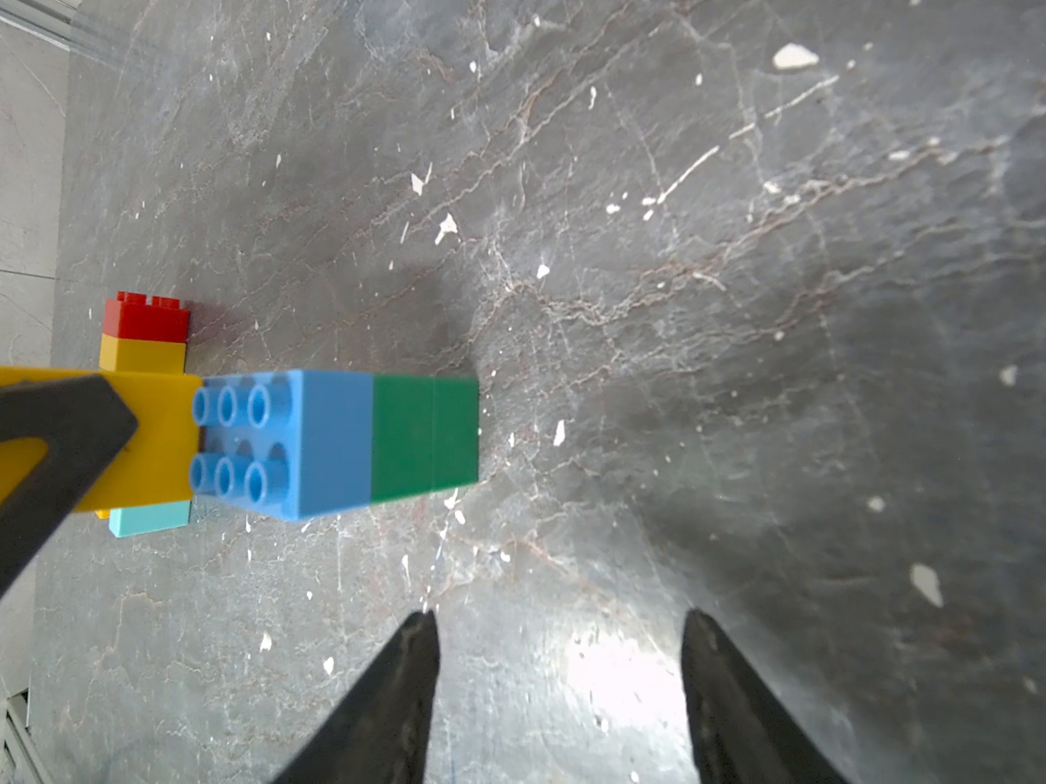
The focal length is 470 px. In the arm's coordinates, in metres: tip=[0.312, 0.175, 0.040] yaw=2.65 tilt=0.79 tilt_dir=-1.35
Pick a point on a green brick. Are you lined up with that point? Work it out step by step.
Green brick: pixel (427, 438)
Spot straight below the gripper: (631, 590)
Error right in the image ≈ -0.055 m
Error up in the image ≈ 0.035 m
Image right, in the arm's axes = (cos(yaw), sin(yaw)) = (cos(2.65), sin(2.65)) = (-0.882, 0.472)
Image up, in the arm's axes = (-sin(yaw), cos(yaw)) = (-0.472, -0.882)
Move = error right · image right + error up · image up = -0.055 · (-0.882, 0.472) + 0.035 · (-0.472, -0.882) = (0.032, -0.057) m
New position = tip + move = (0.312, 0.175) + (0.032, -0.057) = (0.344, 0.118) m
Length of the move = √(0.032² + (-0.057)²) = 0.065 m
Lined up (within 0.02 m)? 0.065 ≥ 0.02, so no
